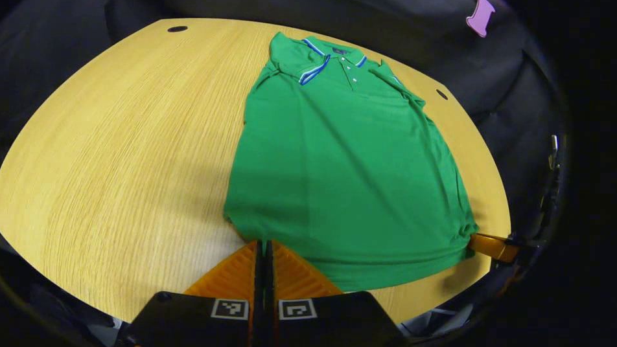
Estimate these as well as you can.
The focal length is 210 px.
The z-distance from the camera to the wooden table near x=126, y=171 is 6 in.
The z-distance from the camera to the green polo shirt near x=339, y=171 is 9 in.
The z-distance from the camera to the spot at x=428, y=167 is 11 in.
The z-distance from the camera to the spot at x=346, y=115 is 11 in.
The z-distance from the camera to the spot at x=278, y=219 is 7 in.
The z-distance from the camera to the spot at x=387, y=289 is 7 in.
